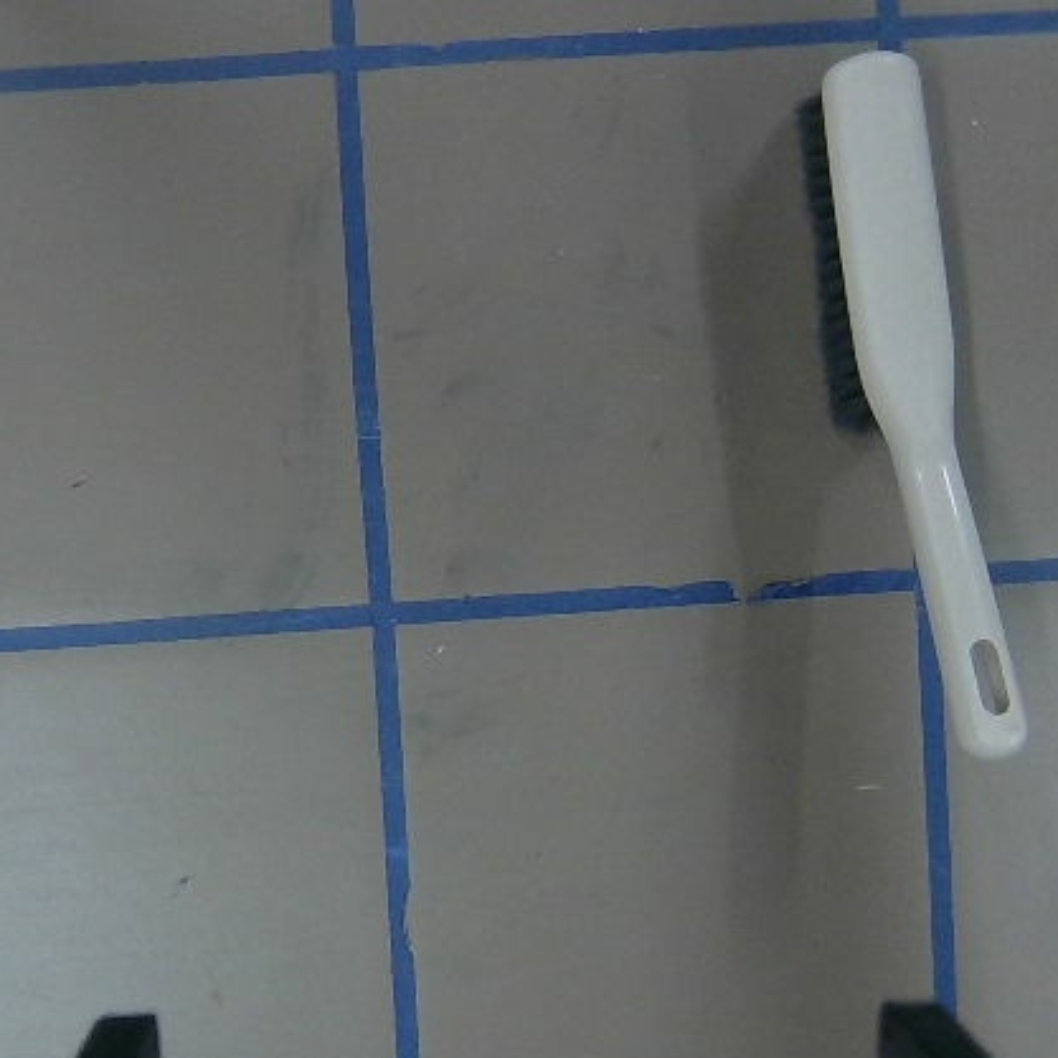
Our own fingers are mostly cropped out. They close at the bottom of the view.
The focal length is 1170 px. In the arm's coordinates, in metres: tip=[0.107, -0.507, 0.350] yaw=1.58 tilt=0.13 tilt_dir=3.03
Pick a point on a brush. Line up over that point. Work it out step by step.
Brush: at (863, 133)
Spot straight below the gripper: (446, 773)
Gap right in the image ≈ 0.166 m
Gap up in the image ≈ 0.253 m
Image right, in the arm's axes = (cos(yaw), sin(yaw)) = (cos(1.58), sin(1.58)) = (-0.009, 1.000)
Image up, in the arm's axes = (-sin(yaw), cos(yaw)) = (-1.000, -0.009)
Move = gap right × image right + gap up × image up = 0.166 × (-0.009, 1.000) + 0.253 × (-1.000, -0.009) = (-0.254, 0.164) m
Goal = tip + move = (0.107, -0.507) + (-0.254, 0.164) = (-0.147, -0.343) m
Distance to move = √((-0.254)² + 0.164²) = 0.302 m
Lined up before the move (within 0.02 m)? 0.302 ≥ 0.02, so no
